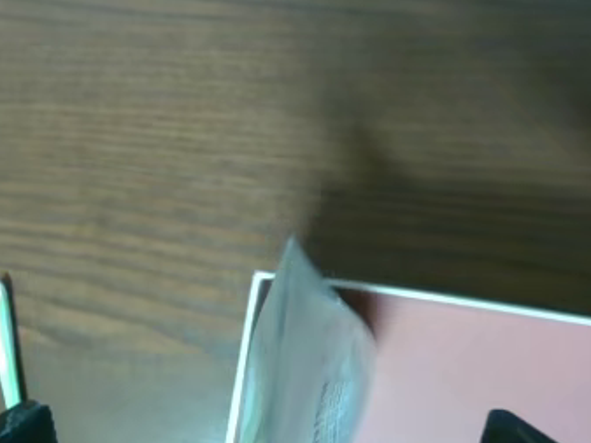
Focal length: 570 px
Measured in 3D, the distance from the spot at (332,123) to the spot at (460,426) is 0.17 metres.
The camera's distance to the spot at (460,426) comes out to 0.28 metres.
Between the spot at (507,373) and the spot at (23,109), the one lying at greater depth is the spot at (23,109).
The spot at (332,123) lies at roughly 0.31 metres from the camera.
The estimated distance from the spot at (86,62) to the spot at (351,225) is 0.18 metres.
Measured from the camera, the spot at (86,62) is 0.33 metres away.
